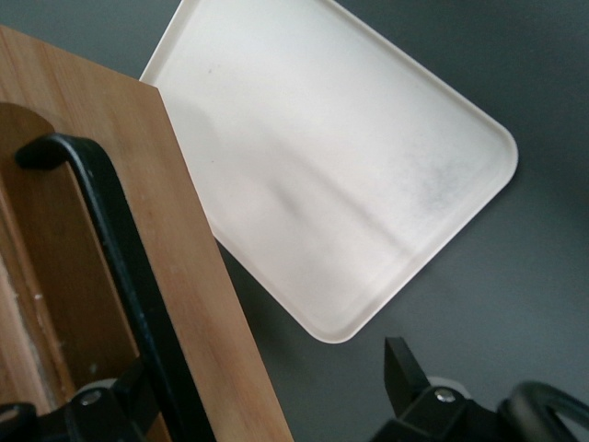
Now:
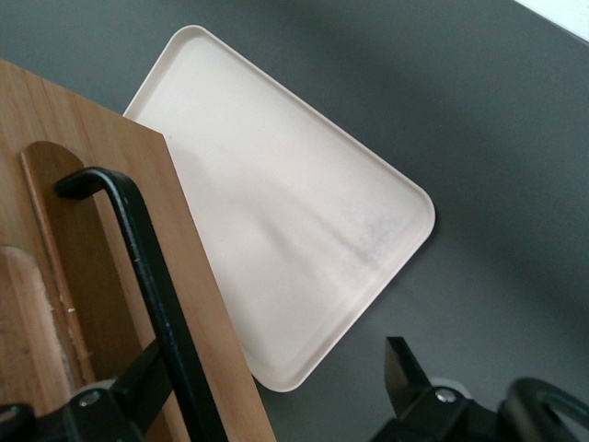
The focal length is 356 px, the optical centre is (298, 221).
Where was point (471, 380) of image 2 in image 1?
[542, 342]
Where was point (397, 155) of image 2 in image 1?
[475, 87]
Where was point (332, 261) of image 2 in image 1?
[391, 209]
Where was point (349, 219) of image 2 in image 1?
[412, 163]
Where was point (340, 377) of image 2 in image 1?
[393, 331]
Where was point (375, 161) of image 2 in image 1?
[447, 95]
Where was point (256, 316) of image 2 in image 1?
[304, 265]
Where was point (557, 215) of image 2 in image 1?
out of view
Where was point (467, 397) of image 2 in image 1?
on the gripper
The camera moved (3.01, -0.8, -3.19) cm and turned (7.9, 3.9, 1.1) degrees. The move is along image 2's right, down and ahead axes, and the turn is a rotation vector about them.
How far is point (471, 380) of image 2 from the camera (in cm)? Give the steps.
Same point in image 1: (542, 342)
Lens distortion: small
Corrected for the turn = (542, 342) rotated by (-7.9, -3.9, -1.1) degrees = (523, 388)
Disparity in x = 523 − 471 = 52 px
Pixels from centre = 523 − 298 = 225 px
Depth = (focal length × move right − pixels from centre × move ahead) ÷ disparity = (356 × 3.01 − 225 × (-3.19)) ÷ 52 = (1071.56 − (-717.75)) ÷ 52 = 1789.31 ÷ 52 = 34.4 cm
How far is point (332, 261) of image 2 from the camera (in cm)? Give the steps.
Same point in image 1: (391, 209)
Lens distortion: small
Corrected for the turn = (391, 209) rotated by (-7.9, -3.9, -1.1) degrees = (366, 257)
Disparity in x = 366 − 332 = 34 px
Pixels from centre = 366 − 298 = 68 px
Depth = (focal length × move right − pixels from centre × move ahead) ÷ disparity = (356 × 3.01 − 68 × (-3.19)) ÷ 34 = (1071.56 − (-216.92)) ÷ 34 = 1288.48 ÷ 34 = 37.9 cm
